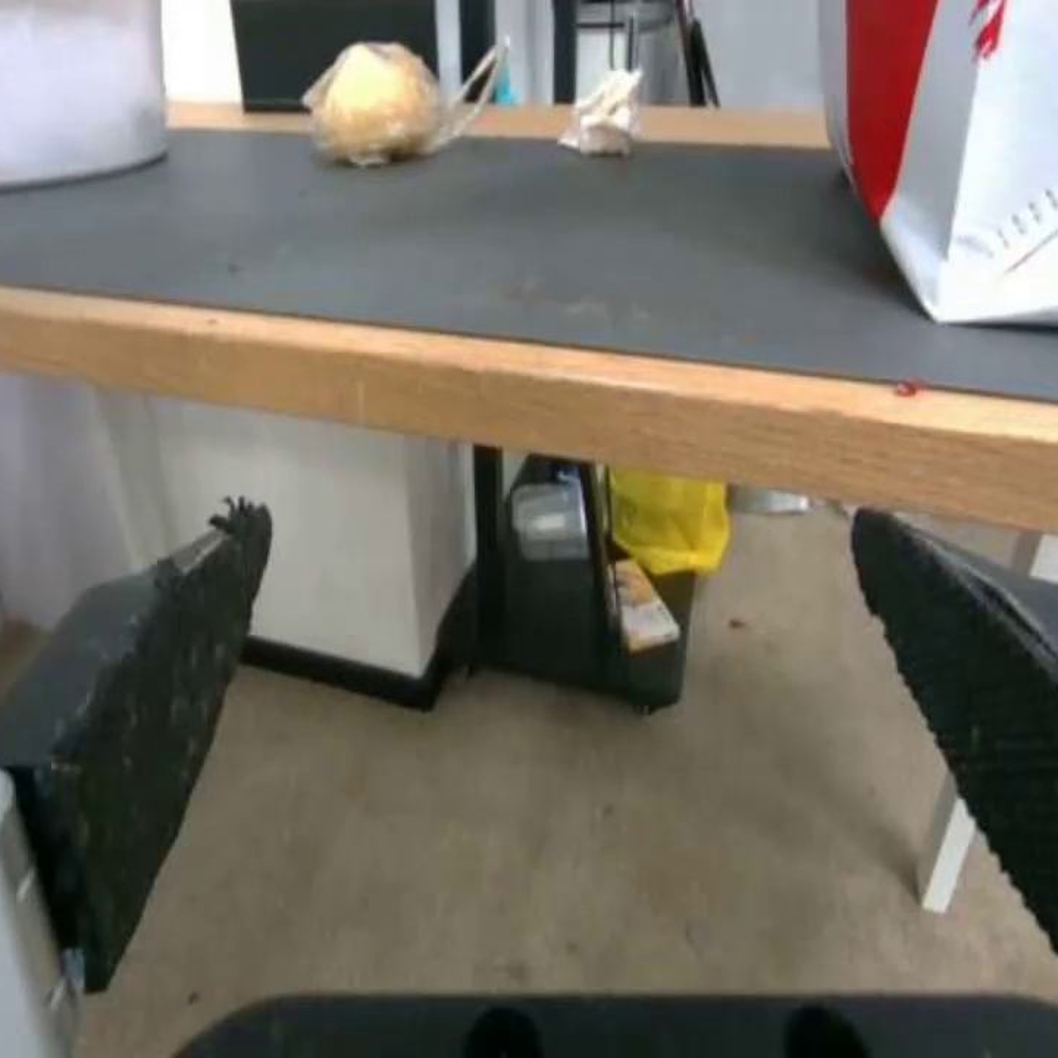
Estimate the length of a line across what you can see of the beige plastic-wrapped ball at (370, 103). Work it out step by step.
Physical size ≈ 9.7 cm
Edge pixels: (311, 118), (439, 86)
Apparent size = √((439 - 311)² + (118 - 86)²) = 132 px
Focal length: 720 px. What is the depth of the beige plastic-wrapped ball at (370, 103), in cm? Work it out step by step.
Depth = focal length · physical size / apparent size = 720 · 9.7 / 132 = 52.9 cm
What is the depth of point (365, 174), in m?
0.486
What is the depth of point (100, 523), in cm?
125.3
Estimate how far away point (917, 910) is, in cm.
97.6
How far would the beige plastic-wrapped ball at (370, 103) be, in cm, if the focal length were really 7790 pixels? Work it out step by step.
Depth = focal length · physical size / apparent size = 7790 · 9.7 / 132 = 572.4 cm
